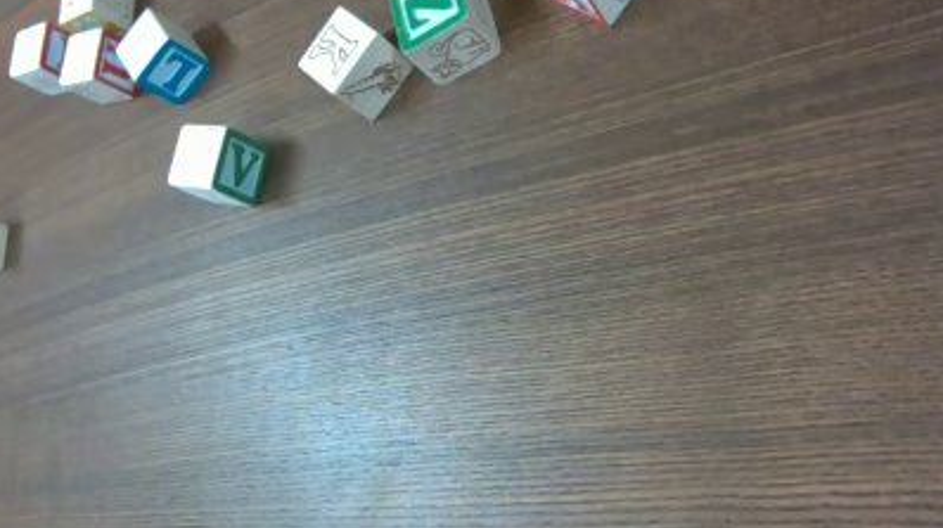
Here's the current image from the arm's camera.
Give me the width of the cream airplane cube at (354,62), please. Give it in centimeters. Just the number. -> 3.8
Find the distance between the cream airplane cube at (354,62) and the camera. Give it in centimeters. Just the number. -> 30.6
